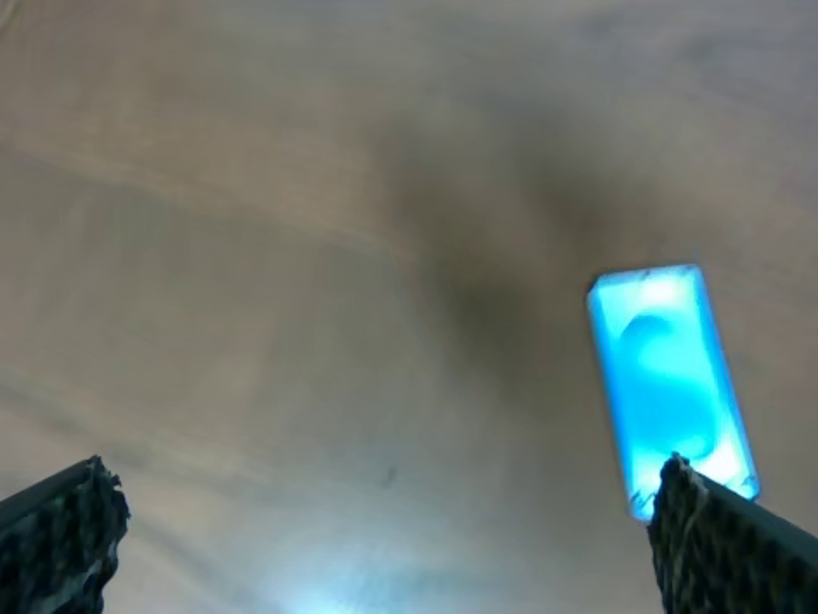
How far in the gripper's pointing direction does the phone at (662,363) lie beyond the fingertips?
Approx. 0.244 metres.
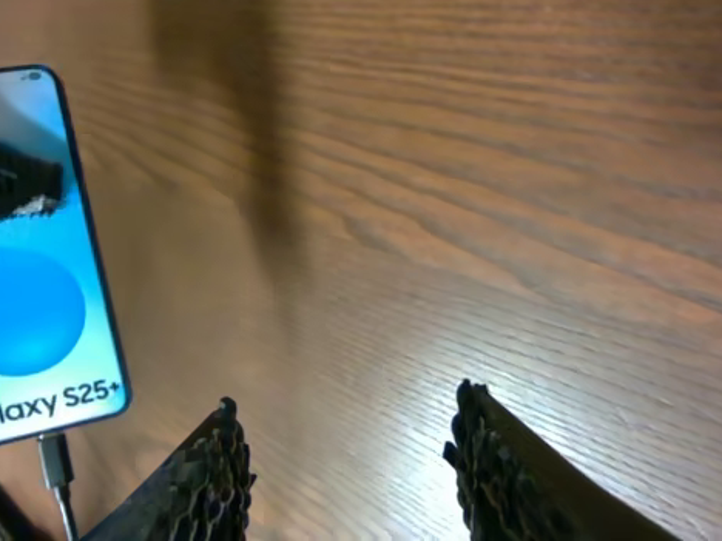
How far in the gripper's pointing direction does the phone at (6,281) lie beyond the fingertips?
Approx. 0.114 metres.
